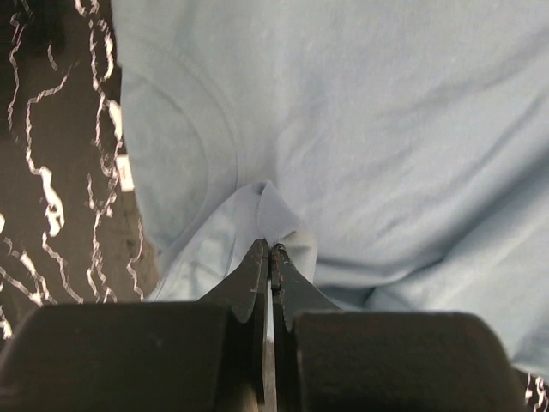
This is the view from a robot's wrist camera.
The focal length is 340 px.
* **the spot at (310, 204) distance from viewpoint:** 26 cm
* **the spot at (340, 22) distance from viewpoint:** 23 cm
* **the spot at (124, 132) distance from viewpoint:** 24 cm
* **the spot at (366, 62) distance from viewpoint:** 23 cm
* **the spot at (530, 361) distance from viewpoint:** 31 cm
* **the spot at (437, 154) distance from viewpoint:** 25 cm
